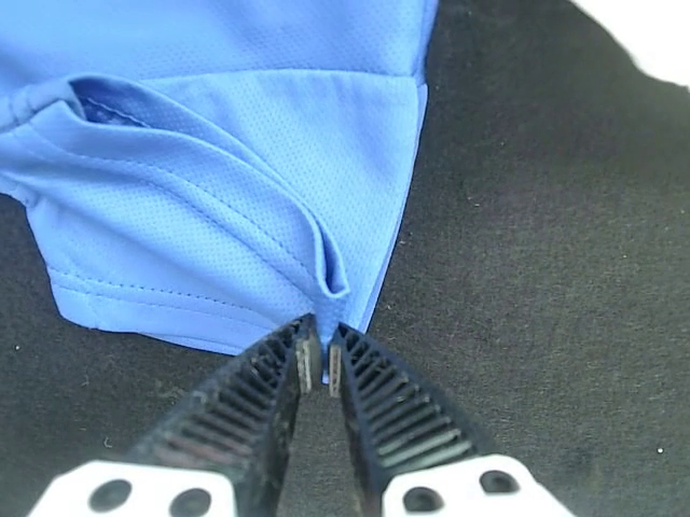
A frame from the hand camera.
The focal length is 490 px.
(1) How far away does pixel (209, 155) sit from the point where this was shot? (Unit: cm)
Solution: 14.4 cm.
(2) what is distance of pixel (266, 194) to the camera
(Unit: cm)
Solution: 14.5 cm.
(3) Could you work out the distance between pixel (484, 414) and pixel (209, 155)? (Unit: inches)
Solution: 5.7 in.
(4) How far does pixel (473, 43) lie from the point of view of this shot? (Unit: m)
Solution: 0.147 m.
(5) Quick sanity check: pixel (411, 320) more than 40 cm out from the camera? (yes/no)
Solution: No.
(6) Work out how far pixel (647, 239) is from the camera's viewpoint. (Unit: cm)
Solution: 16.9 cm.
